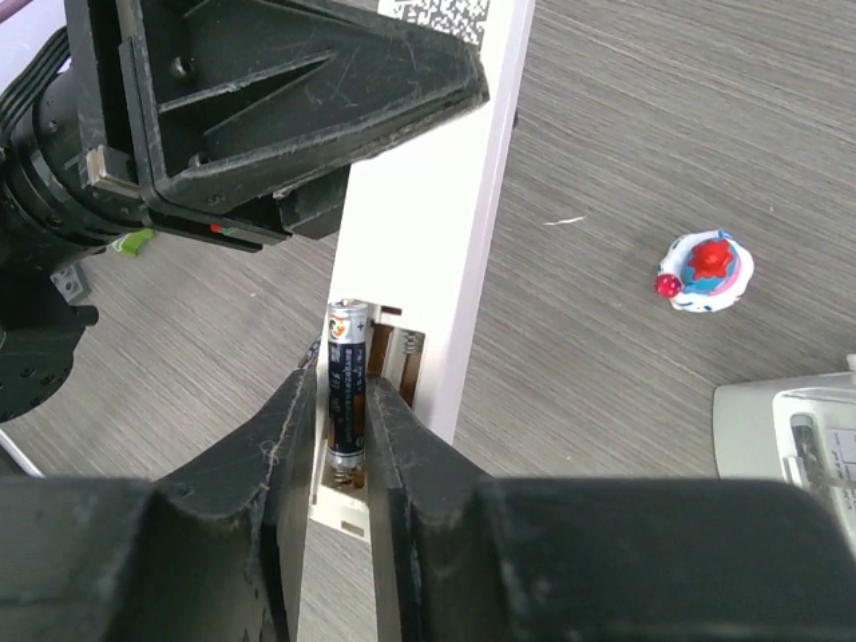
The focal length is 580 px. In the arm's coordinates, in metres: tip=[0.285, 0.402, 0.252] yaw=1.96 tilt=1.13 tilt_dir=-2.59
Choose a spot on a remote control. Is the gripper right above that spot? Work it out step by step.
Remote control: pixel (435, 201)
Where the gripper would land: (337, 388)
Error right in the image ≈ 0.029 m
Error up in the image ≈ 0.042 m
Image right, in the arm's axes = (cos(yaw), sin(yaw)) = (cos(1.96), sin(1.96)) = (-0.379, 0.925)
Image up, in the arm's axes = (-sin(yaw), cos(yaw)) = (-0.925, -0.379)
Move = error right × image right + error up × image up = 0.029 × (-0.379, 0.925) + 0.042 × (-0.925, -0.379) = (-0.050, 0.011) m
Goal = tip + move = (0.285, 0.402) + (-0.050, 0.011) = (0.235, 0.413) m
Distance to move = √((-0.050)² + 0.011²) = 0.051 m
Lined up (within 0.02 m)? 0.051 ≥ 0.02, so no
